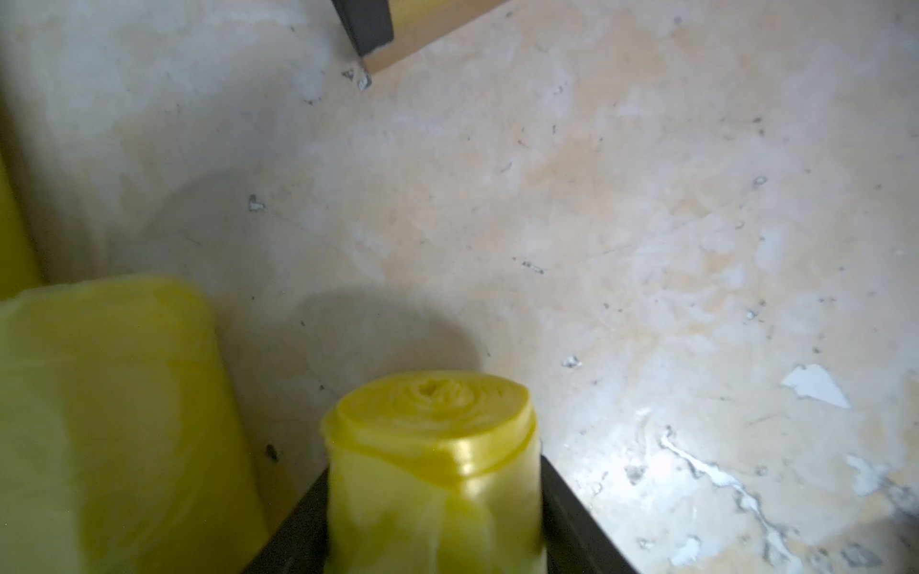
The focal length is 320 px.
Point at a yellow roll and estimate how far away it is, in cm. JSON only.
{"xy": [432, 439], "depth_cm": 6.0}
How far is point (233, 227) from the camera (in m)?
0.115
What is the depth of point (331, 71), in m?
0.114
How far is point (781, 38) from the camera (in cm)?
10.7
